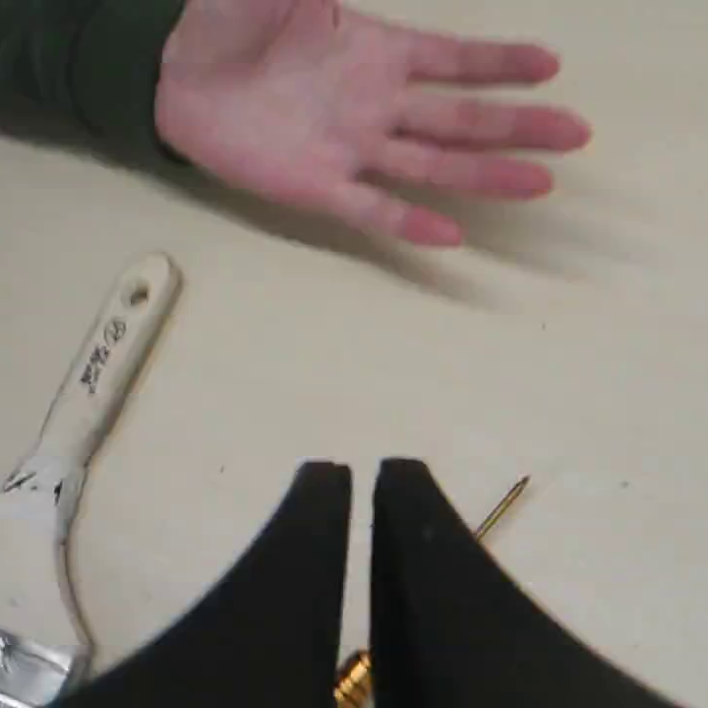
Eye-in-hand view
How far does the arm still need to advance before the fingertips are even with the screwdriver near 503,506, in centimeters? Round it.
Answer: About 17 cm, forward only.
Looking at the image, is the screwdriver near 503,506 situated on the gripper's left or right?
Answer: Right, I think.
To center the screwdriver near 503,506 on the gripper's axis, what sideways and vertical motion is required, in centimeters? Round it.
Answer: Move the gripper 5 cm to the right and 10 cm down.
